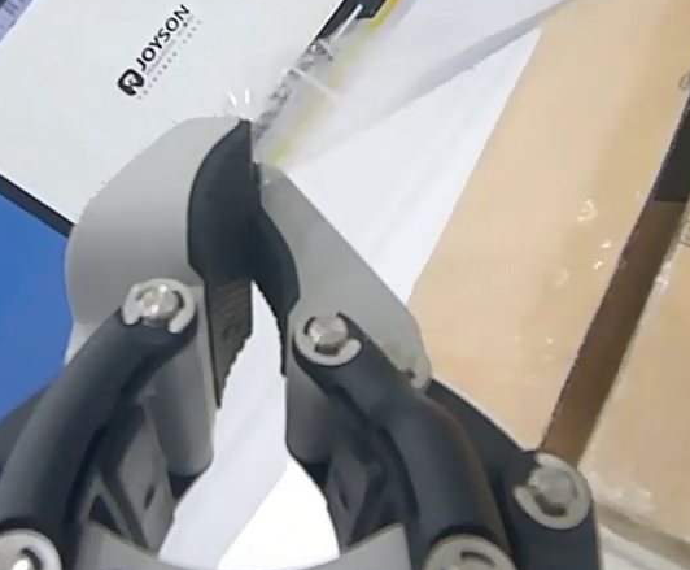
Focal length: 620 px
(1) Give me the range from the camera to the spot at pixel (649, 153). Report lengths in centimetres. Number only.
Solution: 24.4
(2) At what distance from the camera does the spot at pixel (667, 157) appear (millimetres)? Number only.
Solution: 238
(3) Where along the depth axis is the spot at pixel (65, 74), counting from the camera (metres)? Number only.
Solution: 2.011
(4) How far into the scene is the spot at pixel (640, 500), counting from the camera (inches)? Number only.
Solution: 7.9
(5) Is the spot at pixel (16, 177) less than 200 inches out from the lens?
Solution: Yes.
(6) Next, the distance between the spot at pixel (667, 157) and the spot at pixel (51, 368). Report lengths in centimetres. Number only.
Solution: 241.7
